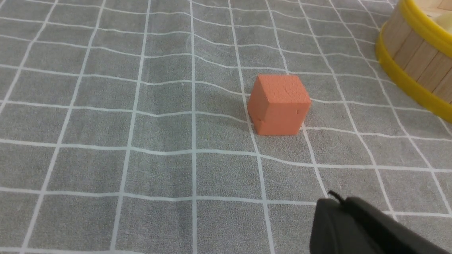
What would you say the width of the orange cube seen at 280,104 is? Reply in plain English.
The orange cube seen at 280,104: about 5.2 cm.
